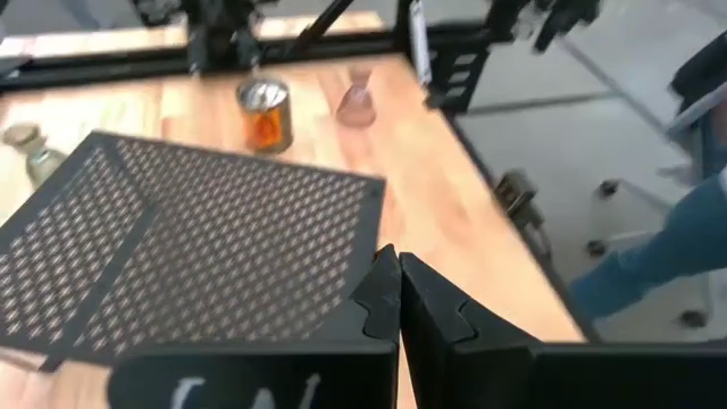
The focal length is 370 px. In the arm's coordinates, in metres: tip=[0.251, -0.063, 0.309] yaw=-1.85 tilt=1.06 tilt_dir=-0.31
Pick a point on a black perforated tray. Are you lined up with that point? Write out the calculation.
Black perforated tray: pixel (175, 243)
Where the gripper would land if it went straight down: below the picture
Error right in the picture ~ -0.167 m
Error up in the picture ~ 0.126 m
Picture right, in the arm's axes = (cos(yaw), sin(yaw)) = (cos(-1.85), sin(-1.85)) = (-0.276, -0.961)
Picture up, in the arm's axes = (-sin(yaw), cos(yaw)) = (0.961, -0.276)
Move = error right * picture right + error up * picture up = -0.167 * (-0.276, -0.961) + 0.126 * (0.961, -0.276) = (0.167, 0.126) m
Goal = tip + move = (0.251, -0.063) + (0.167, 0.126) = (0.418, 0.063) m
Length of the move = sqrt(0.167**2 + 0.126**2) = 0.209 m
Lined up (within 0.02 m)? 0.209 >= 0.02, so no
